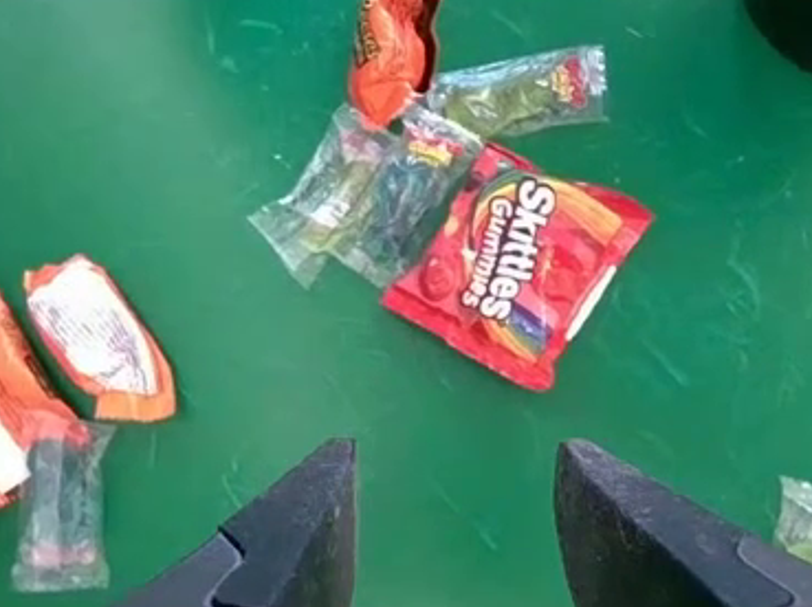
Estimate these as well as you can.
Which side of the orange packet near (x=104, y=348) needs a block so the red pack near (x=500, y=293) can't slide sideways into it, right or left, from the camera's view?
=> right
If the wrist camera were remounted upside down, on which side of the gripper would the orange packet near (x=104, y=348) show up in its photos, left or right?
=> right
